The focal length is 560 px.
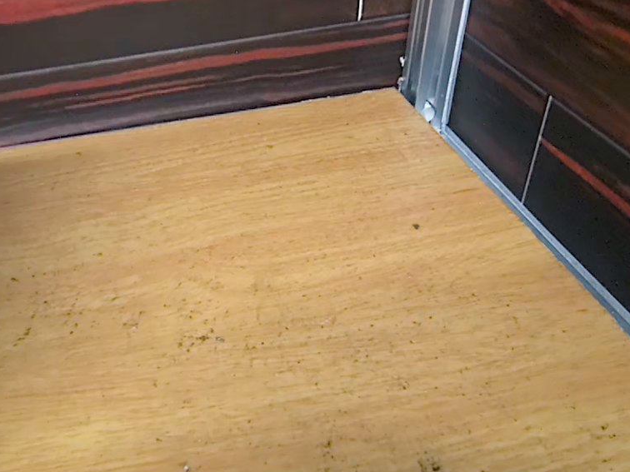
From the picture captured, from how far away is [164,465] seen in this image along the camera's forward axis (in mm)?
217

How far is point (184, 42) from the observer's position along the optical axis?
0.436 metres

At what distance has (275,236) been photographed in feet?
1.094

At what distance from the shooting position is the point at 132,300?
28.5 cm

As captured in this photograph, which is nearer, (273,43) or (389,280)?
(389,280)

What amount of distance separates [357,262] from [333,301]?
3.3 cm

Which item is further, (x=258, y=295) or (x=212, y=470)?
(x=258, y=295)

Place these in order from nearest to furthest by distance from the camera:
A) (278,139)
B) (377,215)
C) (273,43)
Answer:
(377,215) < (278,139) < (273,43)

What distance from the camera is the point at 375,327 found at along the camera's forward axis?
282mm

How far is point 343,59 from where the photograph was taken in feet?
1.619

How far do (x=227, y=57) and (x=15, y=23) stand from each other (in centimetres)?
16.5

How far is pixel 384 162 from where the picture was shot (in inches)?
15.80

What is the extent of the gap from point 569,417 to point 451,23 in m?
0.314

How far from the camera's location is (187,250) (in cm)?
31.8

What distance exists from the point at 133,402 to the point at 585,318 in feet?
0.719

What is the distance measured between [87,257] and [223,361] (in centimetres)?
11.0

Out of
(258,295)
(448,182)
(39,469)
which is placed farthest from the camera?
(448,182)

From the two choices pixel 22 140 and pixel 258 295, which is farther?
pixel 22 140

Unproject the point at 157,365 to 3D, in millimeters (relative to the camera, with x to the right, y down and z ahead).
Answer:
(-75, 57, 254)

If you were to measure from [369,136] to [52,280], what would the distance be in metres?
0.246

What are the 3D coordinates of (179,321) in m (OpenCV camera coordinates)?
(-0.070, 0.041, 0.275)

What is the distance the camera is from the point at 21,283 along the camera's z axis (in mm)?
288

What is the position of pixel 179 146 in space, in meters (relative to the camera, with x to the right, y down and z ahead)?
(-0.102, -0.062, 0.406)
